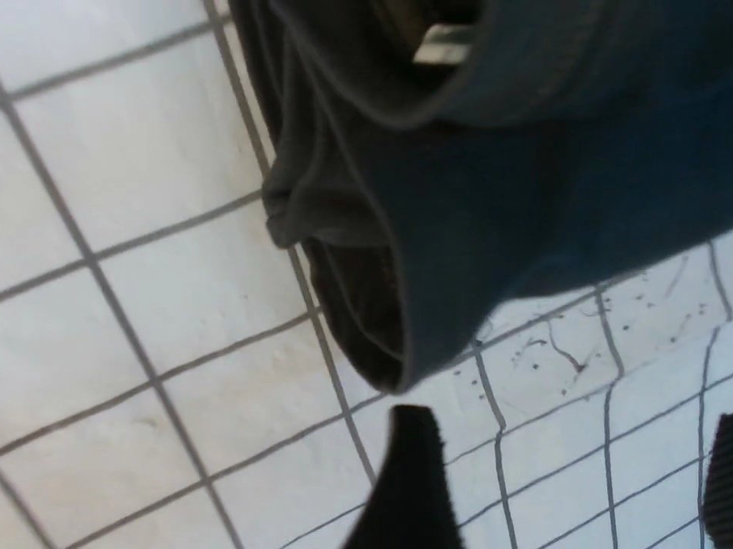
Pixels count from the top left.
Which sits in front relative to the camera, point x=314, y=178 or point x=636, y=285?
point x=314, y=178

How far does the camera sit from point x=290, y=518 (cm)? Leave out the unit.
22.8

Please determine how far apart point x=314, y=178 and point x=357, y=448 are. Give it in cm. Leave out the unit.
11.2

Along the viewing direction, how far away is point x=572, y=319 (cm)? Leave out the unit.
24.4

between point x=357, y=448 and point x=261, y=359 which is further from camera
point x=357, y=448

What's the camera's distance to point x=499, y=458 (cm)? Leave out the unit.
25.7

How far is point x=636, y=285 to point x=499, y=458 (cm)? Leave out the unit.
7.9

